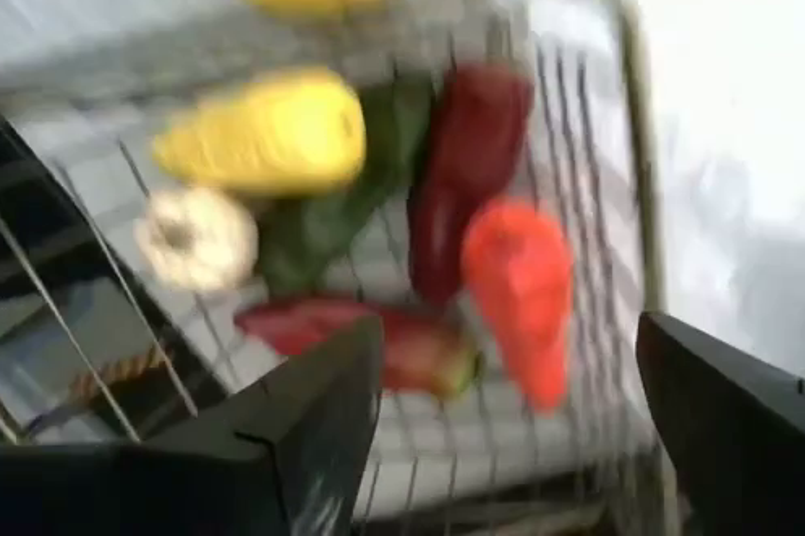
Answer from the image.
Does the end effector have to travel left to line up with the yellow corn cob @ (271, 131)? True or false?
True.

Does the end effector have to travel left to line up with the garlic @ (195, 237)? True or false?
True.

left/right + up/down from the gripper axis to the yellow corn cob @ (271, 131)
7.1 cm to the left, 3.2 cm up.

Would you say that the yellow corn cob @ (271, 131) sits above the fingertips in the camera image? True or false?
True.

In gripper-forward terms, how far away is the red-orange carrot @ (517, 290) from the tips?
8.1 cm.

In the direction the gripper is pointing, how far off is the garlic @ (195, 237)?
8.5 cm.

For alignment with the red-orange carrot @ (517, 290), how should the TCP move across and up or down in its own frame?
1.0 cm to the right, 2.7 cm down.

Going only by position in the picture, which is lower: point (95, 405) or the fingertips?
Point (95, 405).

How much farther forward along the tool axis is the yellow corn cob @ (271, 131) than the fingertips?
7.3 cm.

